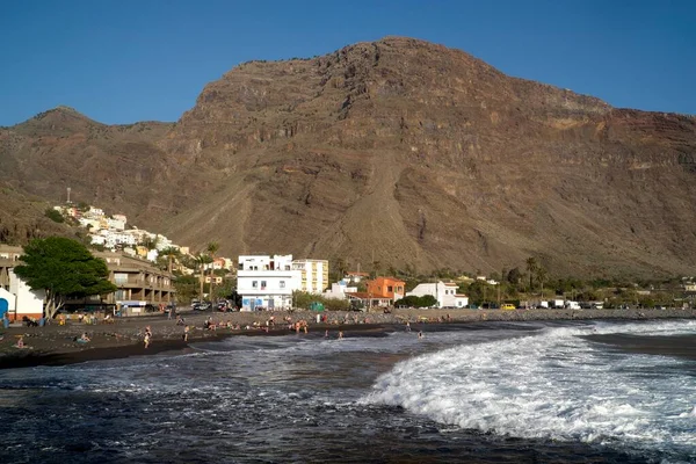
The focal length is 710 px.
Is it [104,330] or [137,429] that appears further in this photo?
[104,330]

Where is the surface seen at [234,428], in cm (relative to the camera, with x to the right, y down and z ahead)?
(-267, 464, 1670)

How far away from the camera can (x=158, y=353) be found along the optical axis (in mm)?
36594

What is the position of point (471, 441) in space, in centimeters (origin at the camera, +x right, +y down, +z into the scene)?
(267, 452, 1527)

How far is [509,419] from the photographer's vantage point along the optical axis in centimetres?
1738

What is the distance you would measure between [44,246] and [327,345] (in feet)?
81.1

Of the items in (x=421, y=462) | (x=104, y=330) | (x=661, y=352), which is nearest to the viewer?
(x=421, y=462)

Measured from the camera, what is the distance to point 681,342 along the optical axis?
46750 millimetres

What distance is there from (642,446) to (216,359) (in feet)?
75.4

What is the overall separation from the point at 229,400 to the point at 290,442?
237 inches

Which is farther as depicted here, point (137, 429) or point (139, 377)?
point (139, 377)

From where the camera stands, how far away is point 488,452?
14.2m

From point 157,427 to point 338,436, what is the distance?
14.7 ft

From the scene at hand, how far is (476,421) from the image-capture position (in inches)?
677

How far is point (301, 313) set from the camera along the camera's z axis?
75.8 m

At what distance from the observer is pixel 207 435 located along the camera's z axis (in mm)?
15922

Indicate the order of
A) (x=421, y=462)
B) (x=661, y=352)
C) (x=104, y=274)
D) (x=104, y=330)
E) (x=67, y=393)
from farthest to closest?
(x=104, y=274)
(x=104, y=330)
(x=661, y=352)
(x=67, y=393)
(x=421, y=462)

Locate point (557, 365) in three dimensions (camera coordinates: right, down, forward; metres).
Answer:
(8.96, 5.73, 30.30)

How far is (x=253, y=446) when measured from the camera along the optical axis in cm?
1489

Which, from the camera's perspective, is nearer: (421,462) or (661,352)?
(421,462)

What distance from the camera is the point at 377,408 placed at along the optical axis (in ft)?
63.6

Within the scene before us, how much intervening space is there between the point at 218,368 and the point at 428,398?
471 inches

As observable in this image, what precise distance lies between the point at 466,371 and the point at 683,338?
32.2 meters
